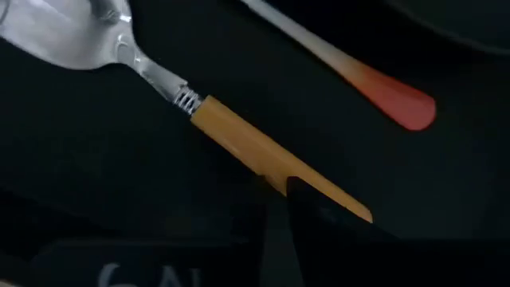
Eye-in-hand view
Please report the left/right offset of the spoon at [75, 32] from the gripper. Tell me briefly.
Just about 8.1 cm to the left.

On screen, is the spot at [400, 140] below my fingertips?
No.

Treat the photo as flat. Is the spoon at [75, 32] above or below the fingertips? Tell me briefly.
In the photo, the spoon at [75, 32] is above the fingertips.

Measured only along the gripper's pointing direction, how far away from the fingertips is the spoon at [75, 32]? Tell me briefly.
Something like 1.2 cm.

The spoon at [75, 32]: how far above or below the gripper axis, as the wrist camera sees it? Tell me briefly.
Go 6.3 cm up.

